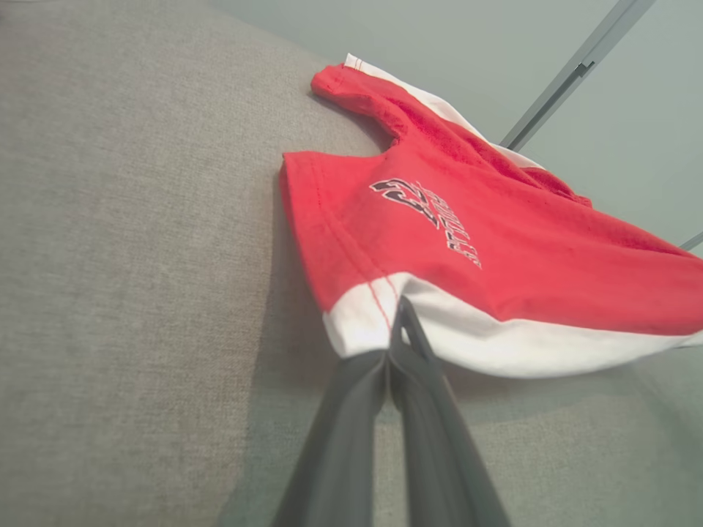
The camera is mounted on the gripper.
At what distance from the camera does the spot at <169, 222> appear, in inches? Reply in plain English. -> Relative to the camera, the spot at <169, 222> sits at a depth of 6.5 in.
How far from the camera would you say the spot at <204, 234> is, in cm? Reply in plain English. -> The camera sees the spot at <204, 234> at a depth of 16.9 cm.
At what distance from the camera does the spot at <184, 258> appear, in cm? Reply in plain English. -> The spot at <184, 258> appears at a camera distance of 15.9 cm.
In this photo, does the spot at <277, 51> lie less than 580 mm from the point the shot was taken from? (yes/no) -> yes
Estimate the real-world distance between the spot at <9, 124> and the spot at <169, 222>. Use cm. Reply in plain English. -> The distance from the spot at <9, 124> to the spot at <169, 222> is 7.7 cm.
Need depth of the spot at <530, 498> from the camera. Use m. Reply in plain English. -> Looking through the camera, the spot at <530, 498> is about 0.170 m away.
